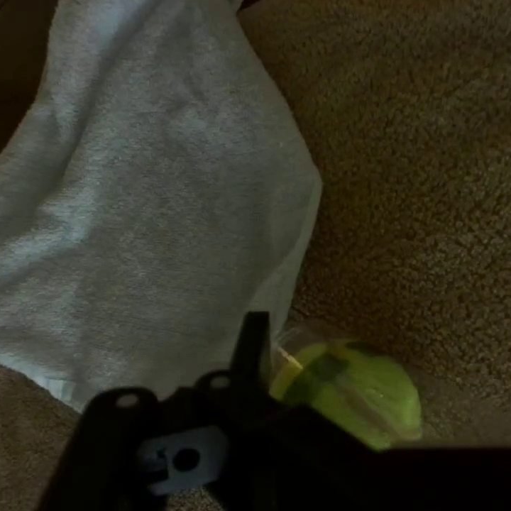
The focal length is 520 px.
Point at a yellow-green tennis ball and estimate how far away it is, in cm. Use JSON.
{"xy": [341, 378], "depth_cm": 19.9}
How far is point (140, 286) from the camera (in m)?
0.335
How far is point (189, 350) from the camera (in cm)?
30.8
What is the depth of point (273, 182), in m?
0.285
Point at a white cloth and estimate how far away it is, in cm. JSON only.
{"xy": [145, 197], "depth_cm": 34.5}
